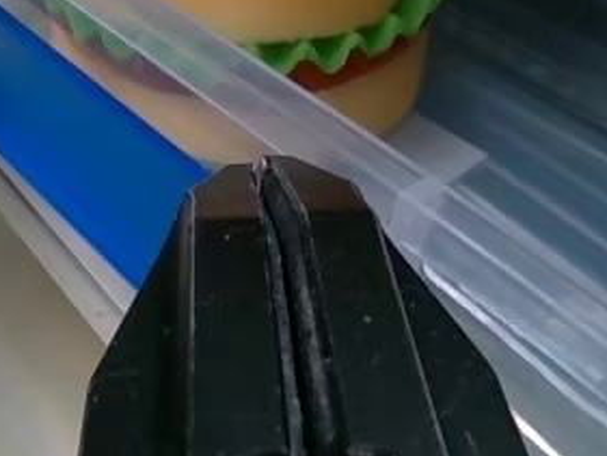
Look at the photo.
<question>depth check: the spot at (59,217) vs the spot at (221,208), which is farther</question>
<answer>spot at (59,217)</answer>
<question>depth check: the spot at (415,403) vs the spot at (169,139), which is farther</question>
<answer>spot at (169,139)</answer>
<question>depth check: the spot at (50,173) vs the spot at (376,368), which is farther</question>
<answer>spot at (50,173)</answer>
<question>Give me the depth of the spot at (39,165). Answer in inches. Leave out the unit.</question>
<answer>5.9</answer>
<question>Length of the straight line joining the spot at (59,217) and the spot at (39,165) (inches)? Leave out the unit.</question>
<answer>0.5</answer>
